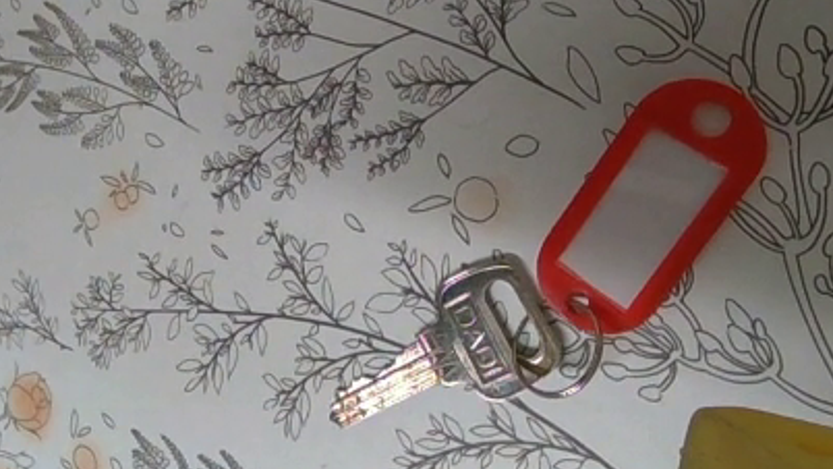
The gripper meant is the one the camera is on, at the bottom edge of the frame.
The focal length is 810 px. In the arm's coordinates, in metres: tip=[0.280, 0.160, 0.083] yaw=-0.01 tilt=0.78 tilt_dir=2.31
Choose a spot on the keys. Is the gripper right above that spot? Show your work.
Keys: pixel (494, 343)
Where the gripper would land: (512, 362)
Offset right in the image ≈ -0.004 m
Offset up in the image ≈ 0.003 m
Image right, in the arm's axes = (cos(yaw), sin(yaw)) = (cos(-0.01), sin(-0.01)) = (1.000, -0.010)
Image up, in the arm's axes = (-sin(yaw), cos(yaw)) = (0.010, 1.000)
Move = offset right × image right + offset up × image up = -0.004 × (1.000, -0.010) + 0.003 × (0.010, 1.000) = (-0.004, 0.003) m
Goal = tip + move = (0.280, 0.160) + (-0.004, 0.003) = (0.276, 0.163) m
Length of the move = √((-0.004)² + 0.003²) = 0.005 m
Lined up (within 0.02 m)? 0.005 < 0.02, so yes
